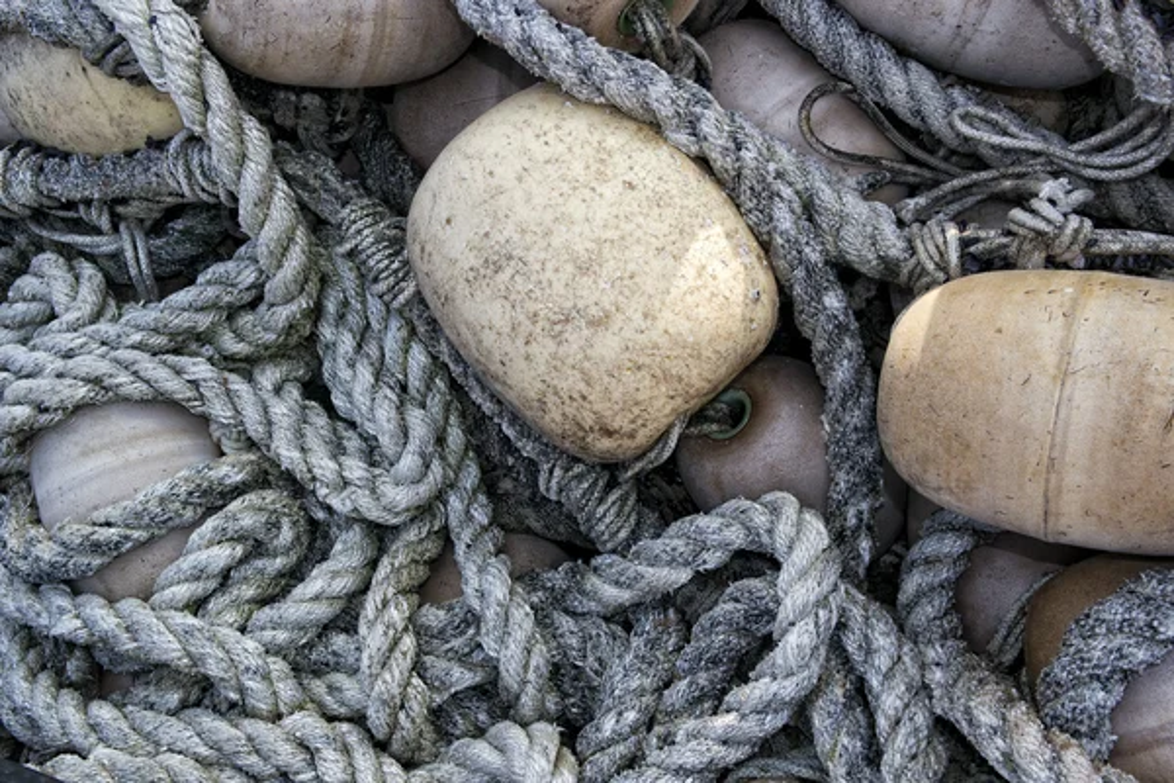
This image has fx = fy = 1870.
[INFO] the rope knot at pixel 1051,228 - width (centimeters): 4.4
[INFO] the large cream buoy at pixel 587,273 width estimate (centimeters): 16.2
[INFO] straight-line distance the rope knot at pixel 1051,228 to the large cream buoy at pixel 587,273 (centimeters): 25.4
